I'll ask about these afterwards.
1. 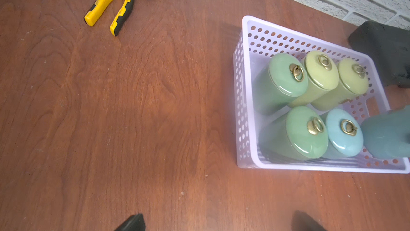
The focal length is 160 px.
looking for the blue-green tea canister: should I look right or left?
right
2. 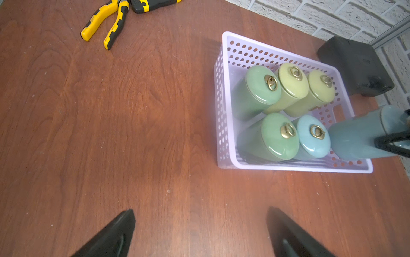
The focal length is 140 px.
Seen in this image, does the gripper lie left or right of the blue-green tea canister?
left
